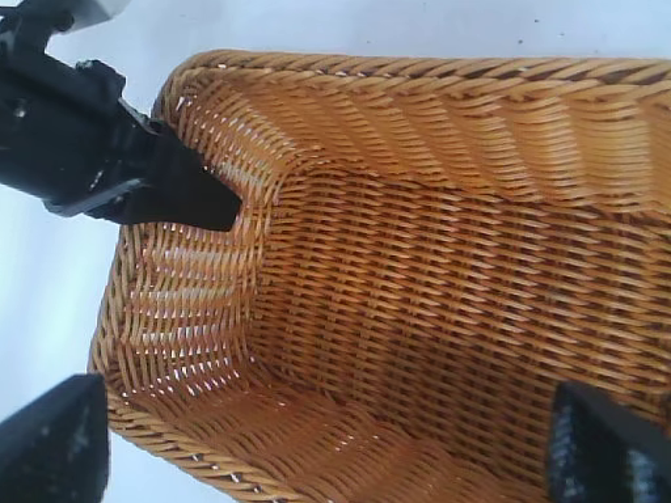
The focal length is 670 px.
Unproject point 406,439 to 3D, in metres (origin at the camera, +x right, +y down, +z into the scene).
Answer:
(0.034, 0.089, 0.317)

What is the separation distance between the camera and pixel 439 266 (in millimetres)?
328

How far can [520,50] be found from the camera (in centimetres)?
32.6

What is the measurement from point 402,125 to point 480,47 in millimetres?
78

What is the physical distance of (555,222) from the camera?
302 millimetres

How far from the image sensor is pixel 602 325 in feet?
0.933

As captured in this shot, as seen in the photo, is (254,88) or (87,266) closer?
(254,88)

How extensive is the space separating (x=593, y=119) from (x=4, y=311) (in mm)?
436

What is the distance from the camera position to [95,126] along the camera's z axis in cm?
28.4

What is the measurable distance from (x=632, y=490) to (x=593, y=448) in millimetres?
11

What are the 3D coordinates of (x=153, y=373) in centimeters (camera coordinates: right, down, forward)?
(-9.1, 6.2, 33.9)

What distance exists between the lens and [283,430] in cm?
31.4

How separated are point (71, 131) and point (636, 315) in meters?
0.244

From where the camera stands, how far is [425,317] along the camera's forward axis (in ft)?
1.074

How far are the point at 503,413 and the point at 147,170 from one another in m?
0.189

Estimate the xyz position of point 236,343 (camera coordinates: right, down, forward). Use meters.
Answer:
(-0.055, 0.052, 0.376)

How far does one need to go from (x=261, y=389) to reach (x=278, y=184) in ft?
0.374

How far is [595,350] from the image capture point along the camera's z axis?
28.4 centimetres

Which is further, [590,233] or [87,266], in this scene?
[87,266]

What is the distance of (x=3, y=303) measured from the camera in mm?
505
